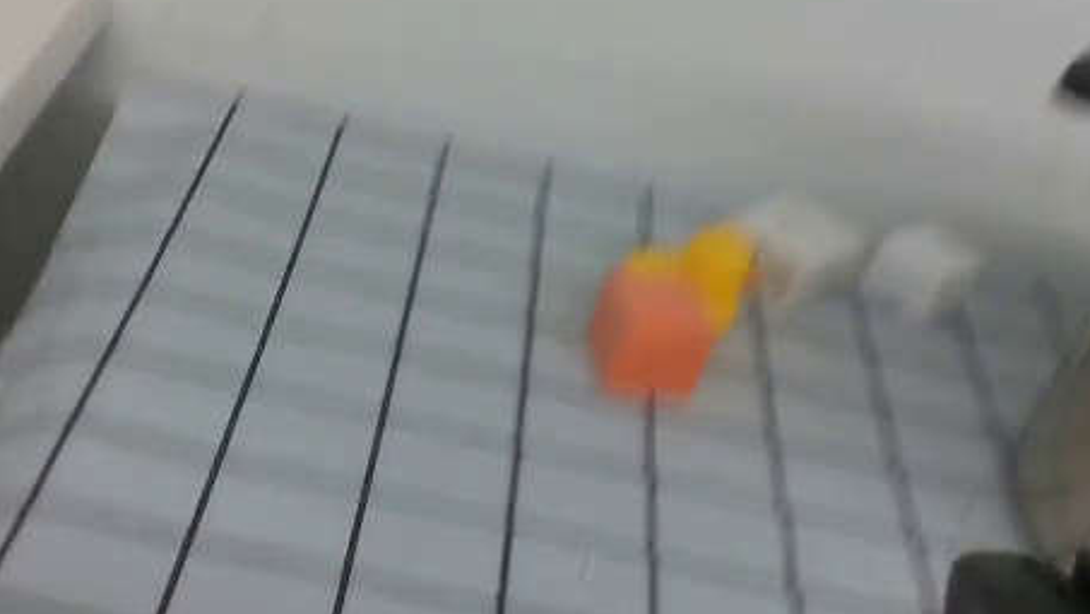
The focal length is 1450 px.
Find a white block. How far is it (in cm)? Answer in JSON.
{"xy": [922, 266], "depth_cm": 64.3}
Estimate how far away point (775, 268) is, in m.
0.63
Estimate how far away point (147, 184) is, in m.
0.61
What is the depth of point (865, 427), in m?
0.57
